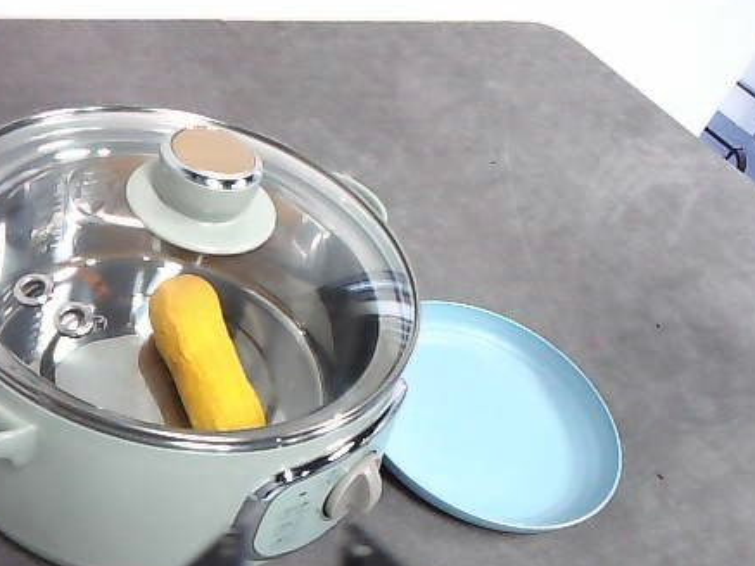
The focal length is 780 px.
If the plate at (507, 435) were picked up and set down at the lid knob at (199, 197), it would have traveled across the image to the left.
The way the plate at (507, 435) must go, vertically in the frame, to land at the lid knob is up.
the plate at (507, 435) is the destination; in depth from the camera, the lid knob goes farther
